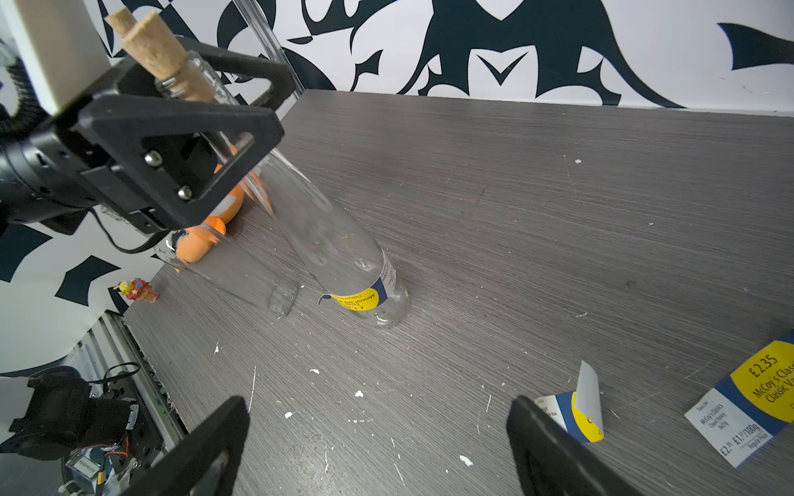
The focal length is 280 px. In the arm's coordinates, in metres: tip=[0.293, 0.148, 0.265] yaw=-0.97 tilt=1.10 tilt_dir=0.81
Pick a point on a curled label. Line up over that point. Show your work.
Curled label: pixel (580, 412)
Spot straight below the gripper: (472, 440)
Offset right in the image ≈ 0.099 m
Offset up in the image ≈ 0.018 m
Image right, in the arm's axes = (cos(yaw), sin(yaw)) = (cos(-0.97), sin(-0.97)) = (0.565, -0.825)
Image up, in the arm's axes = (-sin(yaw), cos(yaw)) = (0.825, 0.565)
Move = offset right * image right + offset up * image up = 0.099 * (0.565, -0.825) + 0.018 * (0.825, 0.565) = (0.071, -0.072) m
New position = tip + move = (0.293, 0.148) + (0.071, -0.072) = (0.364, 0.076) m
Length of the move = sqrt(0.071^2 + (-0.072)^2) = 0.101 m
Lined up to begin with (within 0.02 m)? 0.101 >= 0.02, so no
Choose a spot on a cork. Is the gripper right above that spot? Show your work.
Cork: pixel (148, 41)
Spot straight below the gripper: (472, 440)
Offset right in the image ≈ -0.075 m
Offset up in the image ≈ 0.126 m
Image right, in the arm's axes = (cos(yaw), sin(yaw)) = (cos(-0.97), sin(-0.97)) = (0.565, -0.825)
Image up, in the arm's axes = (-sin(yaw), cos(yaw)) = (0.825, 0.565)
Move = offset right * image right + offset up * image up = -0.075 * (0.565, -0.825) + 0.126 * (0.825, 0.565) = (0.062, 0.133) m
New position = tip + move = (0.293, 0.148) + (0.062, 0.133) = (0.355, 0.281) m
Length of the move = sqrt(0.062^2 + 0.133^2) = 0.147 m
Lined up (within 0.02 m)? 0.147 >= 0.02, so no
